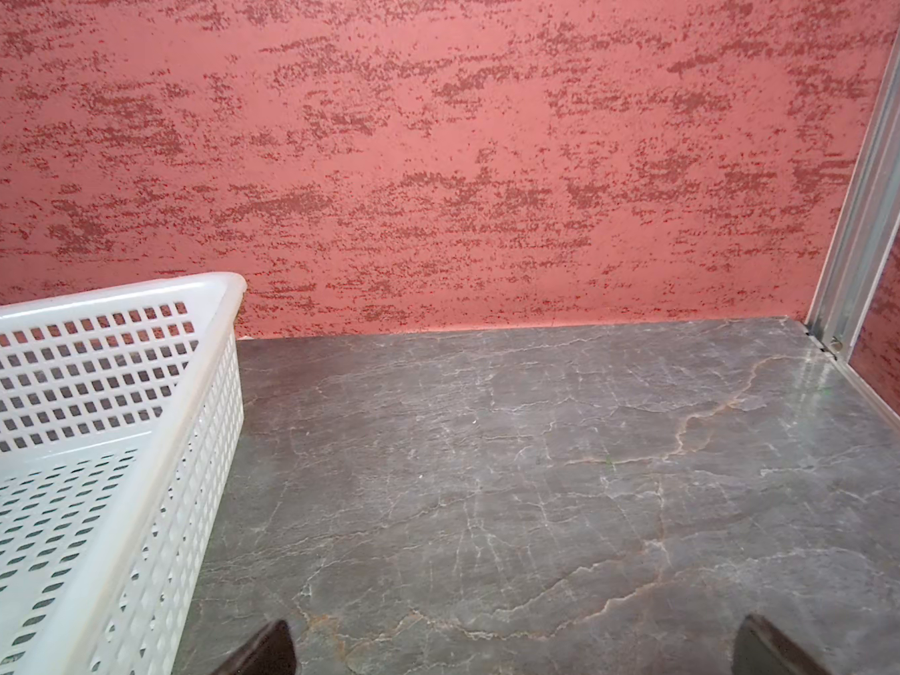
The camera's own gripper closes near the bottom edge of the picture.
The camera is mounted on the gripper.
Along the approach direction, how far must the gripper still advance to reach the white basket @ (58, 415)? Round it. The white basket: 25 centimeters.
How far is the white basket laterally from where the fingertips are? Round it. 35 centimeters to the left, more or less.
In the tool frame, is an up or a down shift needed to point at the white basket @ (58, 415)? It's down.
